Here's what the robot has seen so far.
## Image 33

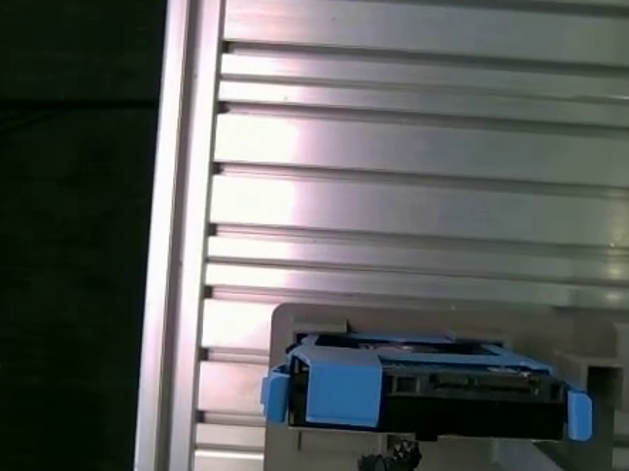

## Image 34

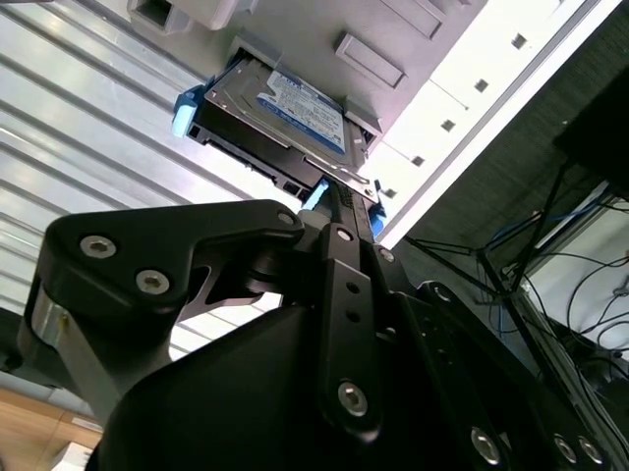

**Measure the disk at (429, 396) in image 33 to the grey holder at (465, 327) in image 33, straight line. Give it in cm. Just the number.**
15.9

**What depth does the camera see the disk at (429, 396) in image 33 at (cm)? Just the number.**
19.9

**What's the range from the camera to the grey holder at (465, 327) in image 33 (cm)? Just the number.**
34.8

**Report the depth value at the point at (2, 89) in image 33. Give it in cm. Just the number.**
123.6

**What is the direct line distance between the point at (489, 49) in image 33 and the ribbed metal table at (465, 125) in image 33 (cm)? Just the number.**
5.3

